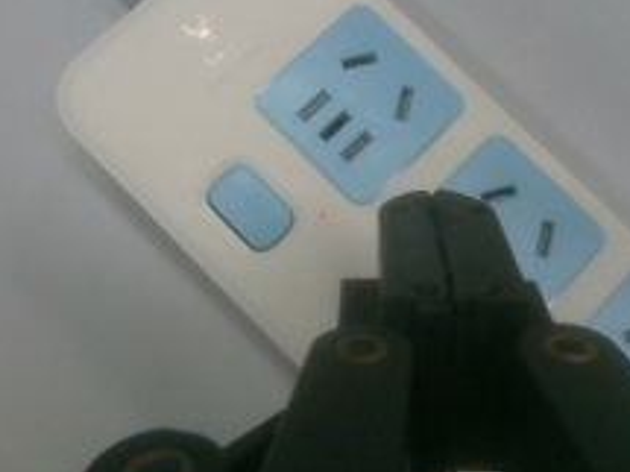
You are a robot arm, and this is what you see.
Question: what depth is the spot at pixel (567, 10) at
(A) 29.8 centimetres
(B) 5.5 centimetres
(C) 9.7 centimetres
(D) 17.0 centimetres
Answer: D

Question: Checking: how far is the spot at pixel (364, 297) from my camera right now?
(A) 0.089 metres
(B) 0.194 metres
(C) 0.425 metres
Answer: A

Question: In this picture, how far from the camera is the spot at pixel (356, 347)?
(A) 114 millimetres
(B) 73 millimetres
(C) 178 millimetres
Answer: B

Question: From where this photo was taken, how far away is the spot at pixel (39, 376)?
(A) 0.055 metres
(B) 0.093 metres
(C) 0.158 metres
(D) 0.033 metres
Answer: C

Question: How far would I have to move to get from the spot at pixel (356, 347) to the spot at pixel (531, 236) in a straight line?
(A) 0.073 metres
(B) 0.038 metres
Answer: A

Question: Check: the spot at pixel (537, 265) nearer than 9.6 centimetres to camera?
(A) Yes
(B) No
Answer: B

